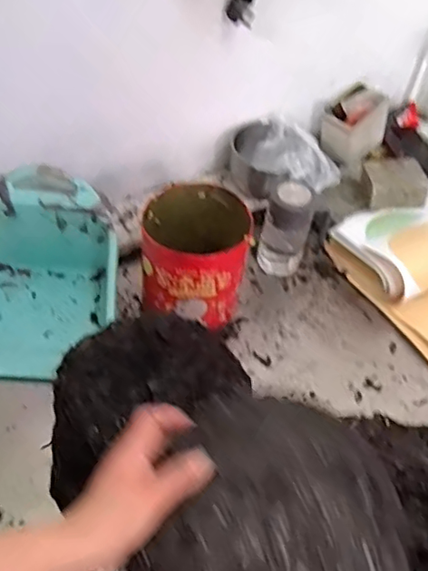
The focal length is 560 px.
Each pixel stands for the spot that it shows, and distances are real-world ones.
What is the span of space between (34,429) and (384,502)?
501 millimetres

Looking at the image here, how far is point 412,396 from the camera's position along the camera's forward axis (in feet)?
2.780

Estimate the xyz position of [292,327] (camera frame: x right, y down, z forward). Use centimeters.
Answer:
(12.8, 6.9, 91.3)

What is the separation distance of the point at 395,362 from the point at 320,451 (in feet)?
1.634

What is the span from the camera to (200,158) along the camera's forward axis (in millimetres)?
1042

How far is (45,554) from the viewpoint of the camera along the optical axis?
1.207 feet

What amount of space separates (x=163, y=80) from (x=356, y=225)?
1.345 ft

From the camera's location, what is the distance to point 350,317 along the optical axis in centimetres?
93.5

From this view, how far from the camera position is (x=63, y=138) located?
0.911m

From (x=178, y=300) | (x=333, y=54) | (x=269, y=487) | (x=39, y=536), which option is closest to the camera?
(x=39, y=536)

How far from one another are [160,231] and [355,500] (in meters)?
0.552

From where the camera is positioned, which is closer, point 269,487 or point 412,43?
point 269,487

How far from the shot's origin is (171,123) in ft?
3.202

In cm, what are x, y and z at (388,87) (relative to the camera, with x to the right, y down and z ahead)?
(35.1, -39.7, 116.7)

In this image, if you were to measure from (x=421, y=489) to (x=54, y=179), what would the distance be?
663mm

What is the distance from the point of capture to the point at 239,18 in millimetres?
865

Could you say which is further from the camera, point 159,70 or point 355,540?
point 159,70

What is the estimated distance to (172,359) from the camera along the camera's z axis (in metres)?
0.603

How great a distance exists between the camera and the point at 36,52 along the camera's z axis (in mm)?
794

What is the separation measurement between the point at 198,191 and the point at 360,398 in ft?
1.301

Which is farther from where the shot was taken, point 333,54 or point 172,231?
point 333,54

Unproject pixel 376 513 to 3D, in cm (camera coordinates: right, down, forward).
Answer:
(12.0, 16.9, 40.8)

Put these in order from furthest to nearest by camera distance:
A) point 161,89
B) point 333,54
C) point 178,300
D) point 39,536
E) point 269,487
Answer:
point 333,54 > point 161,89 > point 178,300 > point 269,487 > point 39,536
